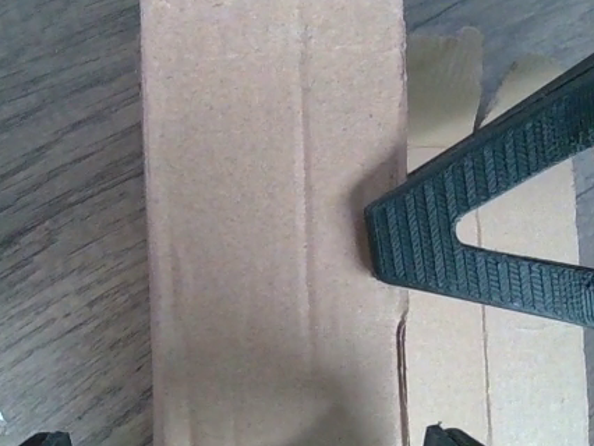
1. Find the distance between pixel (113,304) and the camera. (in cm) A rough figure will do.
It's about 18 centimeters away.
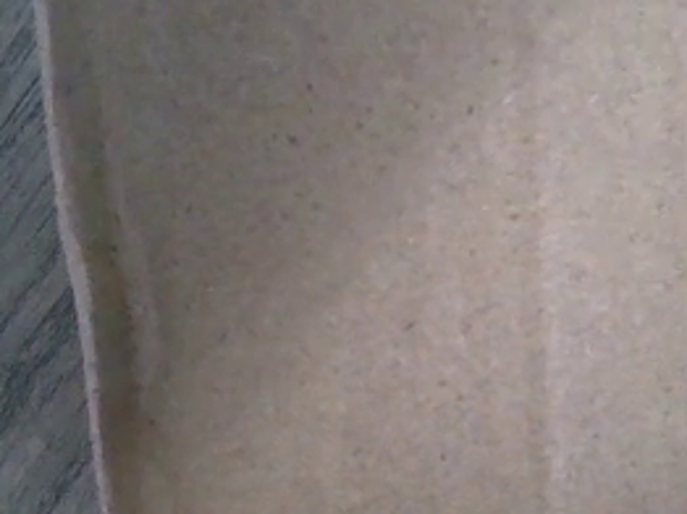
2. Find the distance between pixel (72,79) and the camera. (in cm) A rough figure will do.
It's about 7 centimeters away.
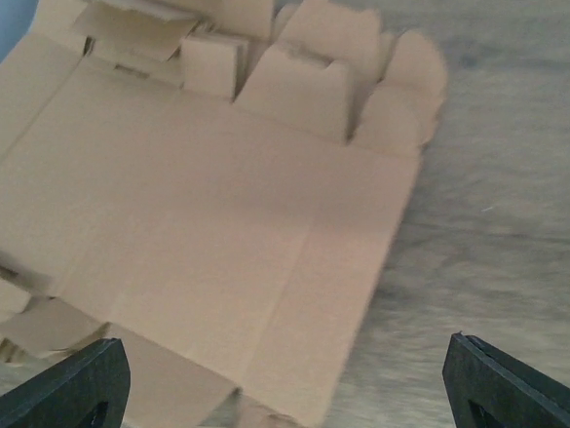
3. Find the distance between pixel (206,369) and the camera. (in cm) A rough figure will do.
It's about 22 centimeters away.
